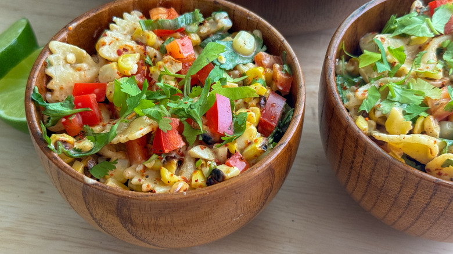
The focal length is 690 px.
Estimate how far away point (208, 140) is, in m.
0.331
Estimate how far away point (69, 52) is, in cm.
35.6
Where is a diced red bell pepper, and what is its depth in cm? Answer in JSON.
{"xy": [270, 113], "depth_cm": 34.4}
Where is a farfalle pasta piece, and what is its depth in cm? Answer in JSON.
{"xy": [413, 145], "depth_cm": 32.6}
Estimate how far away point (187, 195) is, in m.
0.301
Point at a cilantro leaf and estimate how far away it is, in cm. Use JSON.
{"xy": [56, 108], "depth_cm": 33.2}
